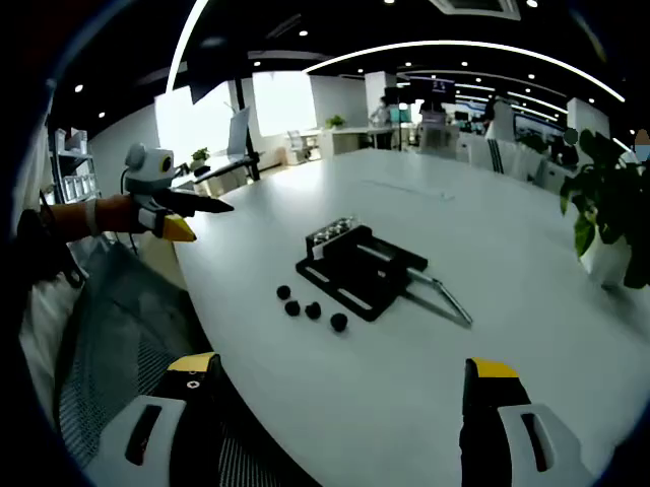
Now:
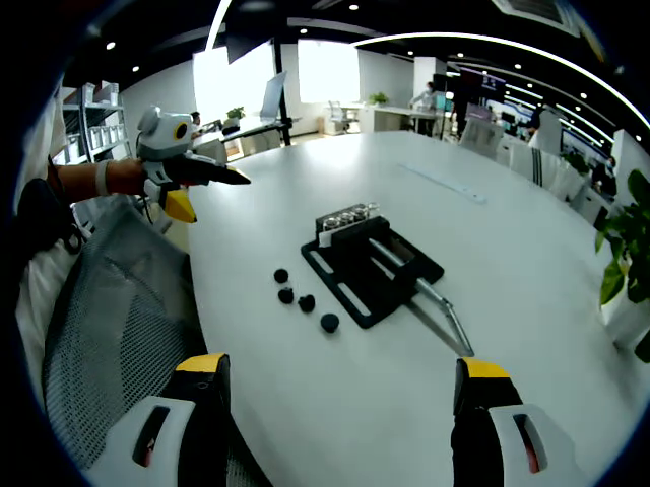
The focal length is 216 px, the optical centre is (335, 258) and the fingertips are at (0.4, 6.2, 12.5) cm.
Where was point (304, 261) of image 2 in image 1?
[300, 276]
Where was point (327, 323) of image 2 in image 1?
[336, 323]
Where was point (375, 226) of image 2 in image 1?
[359, 234]
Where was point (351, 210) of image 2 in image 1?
[336, 224]
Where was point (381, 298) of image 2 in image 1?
[378, 294]
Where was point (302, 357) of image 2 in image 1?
[319, 357]
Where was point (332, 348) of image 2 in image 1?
[345, 344]
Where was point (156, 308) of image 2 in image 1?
[165, 344]
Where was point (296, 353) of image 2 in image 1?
[313, 355]
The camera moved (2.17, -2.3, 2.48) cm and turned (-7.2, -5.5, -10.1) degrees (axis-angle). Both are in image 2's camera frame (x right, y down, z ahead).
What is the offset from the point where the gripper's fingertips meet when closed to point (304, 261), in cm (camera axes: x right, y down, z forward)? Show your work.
Same point in image 1: (300, 276)
Lens distortion: small
With the camera's turn undone = (300, 276) rotated by (7.2, 5.5, 10.1) degrees = (321, 244)
Disparity in x = 321 - 304 = 17 px
Pixels from centre = 321 - 335 = -14 px
Depth = (focal length · move right - pixels from centre · move ahead) / disparity = (216 · 2.17 - (-14) · 2.48) / 17 = (468.72 - (-34.72)) / 17 = 503.44 / 17 = 29.6 cm
Right of the camera = (x - centre x) · depth / focal length = (304 - 335) · 29.6 / 216 = -4.2 cm
Down from the camera = (y - centre y) · depth / focal length = (261 - 258) · 29.6 / 216 = 0.4 cm
From the fingertips = (right, down, depth) - fingertips = (-4.2, 0.4, 29.6) - (0.4, 6.2, 12.5) = (-4.6, -5.8, 17.1) cm
Between the fingers? no
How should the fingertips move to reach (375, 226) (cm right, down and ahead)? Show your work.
Same point in image 1: (359, 234)
Lens distortion: small
With the camera's turn undone = (359, 234) rotated by (7.2, 5.5, 10.1) degrees = (387, 212)
Disparity in y = 212 - 226 = -14 px
Pixels from centre = 212 - 258 = -46 px
Depth = (focal length · move down - pixels from centre · move ahead) / disparity = (216 · (-2.3) - (-46) · 2.48) / (-14) = (-496.8 - (-114.08)) / (-14) = -382.72 / (-14) = 27.3 cm
Right of the camera = (x - centre x) · depth / focal length = (375 - 335) · 27.3 / 216 = 5.1 cm
Down from the camera = (y - centre y) · depth / focal length = (226 - 258) · 27.3 / 216 = -4.0 cm
From the fingertips = (right, down, depth) - fingertips = (5.1, -4.0, 27.3) - (0.4, 6.2, 12.5) = (4.7, -10.2, 14.8) cm
Between the fingers? no
